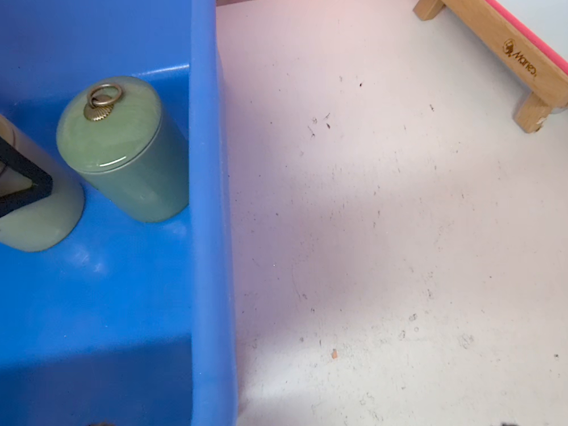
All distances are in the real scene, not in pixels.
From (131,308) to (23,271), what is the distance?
0.114 metres

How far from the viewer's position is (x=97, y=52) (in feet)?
1.353

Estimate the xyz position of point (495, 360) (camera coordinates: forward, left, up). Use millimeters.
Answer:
(253, -148, -96)

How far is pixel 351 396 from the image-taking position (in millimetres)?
260

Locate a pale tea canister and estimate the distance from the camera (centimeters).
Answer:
(42, 214), 33.9 centimeters

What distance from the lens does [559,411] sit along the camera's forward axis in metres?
0.233

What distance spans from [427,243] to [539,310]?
0.090 metres

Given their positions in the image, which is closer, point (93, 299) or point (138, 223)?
point (93, 299)

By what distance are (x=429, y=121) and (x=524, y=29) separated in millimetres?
97

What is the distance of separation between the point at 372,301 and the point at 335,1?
32.2cm

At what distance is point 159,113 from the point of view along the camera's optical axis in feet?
0.958

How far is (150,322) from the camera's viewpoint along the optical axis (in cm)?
31.2

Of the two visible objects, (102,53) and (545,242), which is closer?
(545,242)

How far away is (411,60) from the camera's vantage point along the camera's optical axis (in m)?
0.384

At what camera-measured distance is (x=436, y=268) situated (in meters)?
0.289

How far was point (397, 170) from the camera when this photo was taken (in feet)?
1.088

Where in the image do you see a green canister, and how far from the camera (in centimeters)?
(124, 150), 28.2 centimeters

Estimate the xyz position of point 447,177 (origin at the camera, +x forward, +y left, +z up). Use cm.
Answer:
(32.1, -14.1, 2.8)

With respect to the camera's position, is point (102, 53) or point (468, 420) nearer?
point (468, 420)
